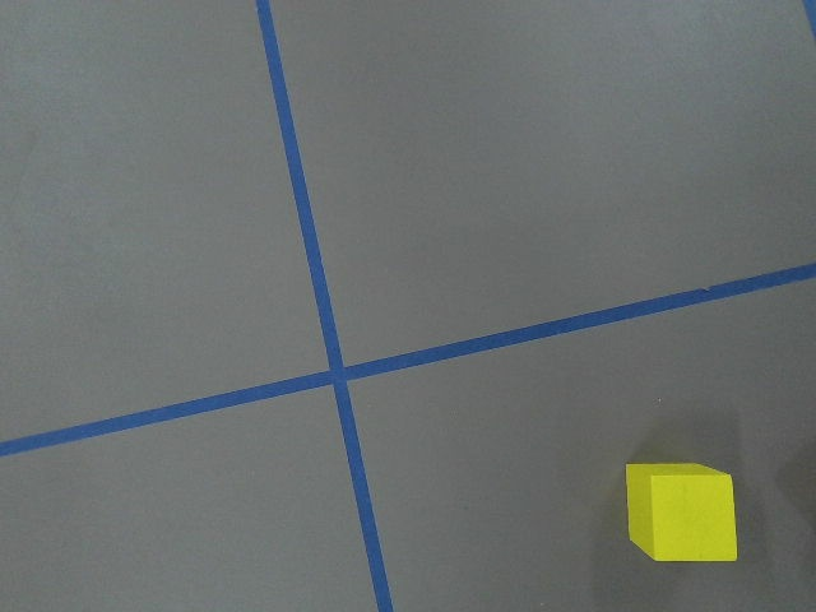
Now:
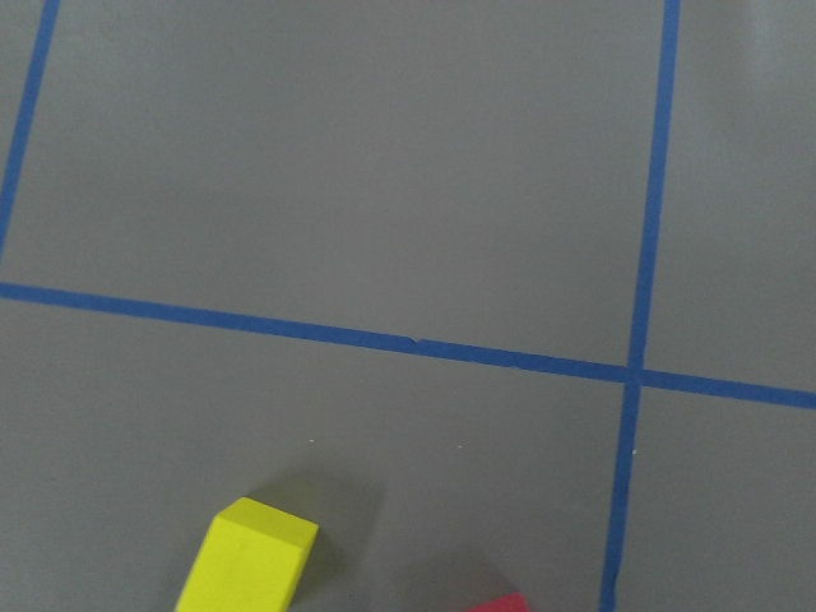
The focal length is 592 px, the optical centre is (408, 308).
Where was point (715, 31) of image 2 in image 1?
out of view
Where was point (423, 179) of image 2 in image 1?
[657, 159]
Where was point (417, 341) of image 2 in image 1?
[709, 288]
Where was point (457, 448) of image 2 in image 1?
[777, 360]
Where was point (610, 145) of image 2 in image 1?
[791, 79]
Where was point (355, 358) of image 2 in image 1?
[665, 322]
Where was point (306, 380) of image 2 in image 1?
[634, 353]
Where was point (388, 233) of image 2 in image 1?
[648, 213]
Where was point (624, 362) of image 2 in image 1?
out of view
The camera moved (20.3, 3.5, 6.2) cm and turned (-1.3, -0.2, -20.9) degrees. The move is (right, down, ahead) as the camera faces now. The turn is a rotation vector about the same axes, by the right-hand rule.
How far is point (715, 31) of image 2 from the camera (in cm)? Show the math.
Same point in image 1: out of view, so can't triangulate
Depth ≈ 37.8 cm
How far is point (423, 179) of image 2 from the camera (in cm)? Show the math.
Same point in image 1: (657, 159)
Lens distortion: small
Corrected for the turn = (657, 159) rotated by (1.3, 0.2, 20.9) degrees = (700, 245)
Disparity in x = 700 − 423 = 277 px
Pixels from centre = 700 − 408 = 292 px
Depth = (focal length × move right − pixels from centre × move ahead) ÷ disparity = (592 × 20.3 − 292 × 6.2) ÷ 277 = (12017.6 − 1810.4) ÷ 277 = 10207.2 ÷ 277 = 36.8 cm
